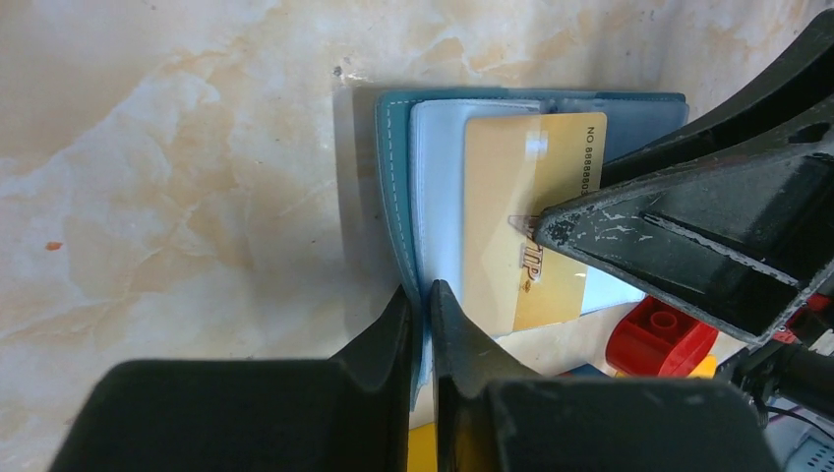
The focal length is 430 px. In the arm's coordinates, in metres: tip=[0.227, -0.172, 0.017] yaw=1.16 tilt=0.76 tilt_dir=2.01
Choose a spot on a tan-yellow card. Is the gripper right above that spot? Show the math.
Tan-yellow card: pixel (534, 154)
Spot straight below the gripper: (413, 284)
Offset right in the image ≈ 0.040 m
Offset up in the image ≈ 0.045 m
Image right, in the arm's axes = (cos(yaw), sin(yaw)) = (cos(1.16), sin(1.16)) = (0.399, 0.917)
Image up, in the arm's axes = (-sin(yaw), cos(yaw)) = (-0.917, 0.399)
Move = offset right * image right + offset up * image up = 0.040 * (0.399, 0.917) + 0.045 * (-0.917, 0.399) = (-0.025, 0.055) m
Target = tip + move = (0.227, -0.172) + (-0.025, 0.055) = (0.202, -0.117) m
Length of the move = sqrt((-0.025)^2 + 0.055^2) = 0.060 m
Lined up (within 0.02 m)? 0.060 >= 0.02, so no
